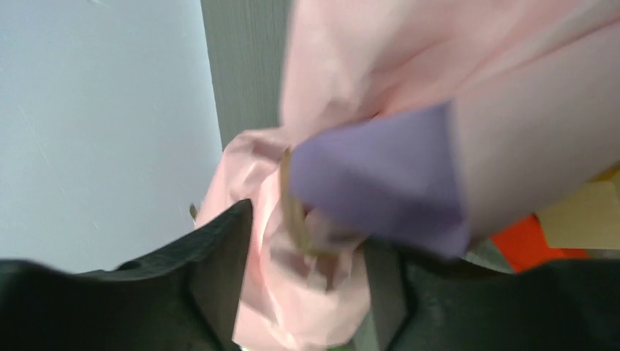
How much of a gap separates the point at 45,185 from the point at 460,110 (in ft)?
1.81

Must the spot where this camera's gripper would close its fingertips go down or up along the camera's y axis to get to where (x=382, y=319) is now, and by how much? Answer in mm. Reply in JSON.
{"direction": "down", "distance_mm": 33}

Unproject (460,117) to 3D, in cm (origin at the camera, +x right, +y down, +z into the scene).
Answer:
(4.3, -1.7, 9.0)

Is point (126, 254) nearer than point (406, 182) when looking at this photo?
No

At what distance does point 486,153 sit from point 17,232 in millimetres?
604

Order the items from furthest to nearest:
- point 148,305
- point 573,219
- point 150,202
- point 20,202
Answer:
point 150,202
point 20,202
point 573,219
point 148,305

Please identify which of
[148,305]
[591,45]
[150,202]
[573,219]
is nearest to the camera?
[148,305]

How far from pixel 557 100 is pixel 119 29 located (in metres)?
0.49

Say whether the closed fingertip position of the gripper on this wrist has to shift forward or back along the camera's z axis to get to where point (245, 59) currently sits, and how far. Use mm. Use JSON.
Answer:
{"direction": "forward", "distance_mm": 215}

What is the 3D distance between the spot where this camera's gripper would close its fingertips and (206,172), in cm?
46.8

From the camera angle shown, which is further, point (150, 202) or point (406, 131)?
point (150, 202)

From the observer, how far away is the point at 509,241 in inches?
5.75

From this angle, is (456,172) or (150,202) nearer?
(456,172)

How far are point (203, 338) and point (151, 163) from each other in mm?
492

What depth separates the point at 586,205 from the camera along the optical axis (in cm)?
10.8

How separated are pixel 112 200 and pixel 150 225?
0.267 ft

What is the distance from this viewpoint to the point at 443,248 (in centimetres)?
10.3

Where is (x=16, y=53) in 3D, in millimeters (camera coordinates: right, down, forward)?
(-350, -146, 372)

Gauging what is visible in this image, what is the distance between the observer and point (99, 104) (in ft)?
1.44

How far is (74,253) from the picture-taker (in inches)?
20.03

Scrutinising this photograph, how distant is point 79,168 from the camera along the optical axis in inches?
18.10

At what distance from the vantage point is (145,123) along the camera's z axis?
483 mm

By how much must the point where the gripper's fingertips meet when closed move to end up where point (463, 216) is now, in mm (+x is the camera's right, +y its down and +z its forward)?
(49, -5, -54)

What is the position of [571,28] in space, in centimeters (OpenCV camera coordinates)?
(6.9, -3.9, 8.3)

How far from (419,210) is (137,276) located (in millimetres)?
78

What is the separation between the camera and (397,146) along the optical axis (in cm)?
9.7

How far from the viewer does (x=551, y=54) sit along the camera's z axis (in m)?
0.08
